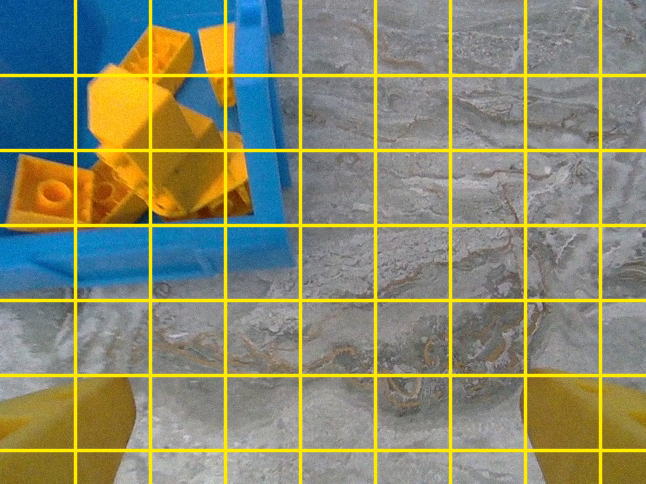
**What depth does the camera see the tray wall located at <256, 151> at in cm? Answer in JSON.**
{"answer_cm": 14.7}

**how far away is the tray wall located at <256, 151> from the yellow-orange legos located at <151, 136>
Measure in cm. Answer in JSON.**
{"answer_cm": 4.2}

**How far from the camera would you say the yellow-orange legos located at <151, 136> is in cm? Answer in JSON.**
{"answer_cm": 15.2}

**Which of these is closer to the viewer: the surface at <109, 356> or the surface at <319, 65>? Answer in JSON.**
{"answer": "surface at <109, 356>"}

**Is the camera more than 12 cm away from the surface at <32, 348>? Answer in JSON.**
{"answer": true}

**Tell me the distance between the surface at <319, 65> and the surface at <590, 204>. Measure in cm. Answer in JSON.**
{"answer_cm": 20.1}

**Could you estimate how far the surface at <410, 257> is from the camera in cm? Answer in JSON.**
{"answer_cm": 22.3}

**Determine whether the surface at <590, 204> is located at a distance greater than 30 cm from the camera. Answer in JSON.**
{"answer": false}

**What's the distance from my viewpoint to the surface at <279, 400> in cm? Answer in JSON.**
{"answer_cm": 19.4}

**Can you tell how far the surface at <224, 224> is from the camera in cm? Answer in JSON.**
{"answer_cm": 16.8}

